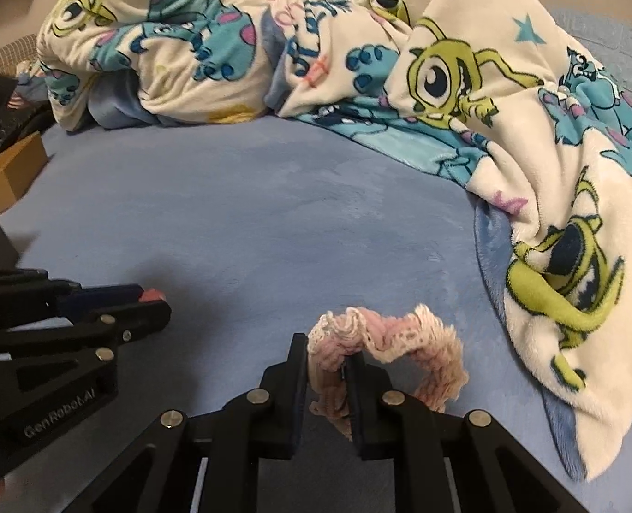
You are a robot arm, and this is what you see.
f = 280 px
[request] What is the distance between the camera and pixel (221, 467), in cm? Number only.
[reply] 4.6
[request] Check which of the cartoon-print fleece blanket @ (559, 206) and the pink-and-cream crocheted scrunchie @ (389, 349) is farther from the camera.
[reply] cartoon-print fleece blanket
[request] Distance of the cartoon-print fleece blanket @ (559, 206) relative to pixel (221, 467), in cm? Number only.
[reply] 23.5
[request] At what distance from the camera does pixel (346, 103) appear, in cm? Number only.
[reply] 36.1
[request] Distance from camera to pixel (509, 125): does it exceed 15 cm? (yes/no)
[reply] Yes
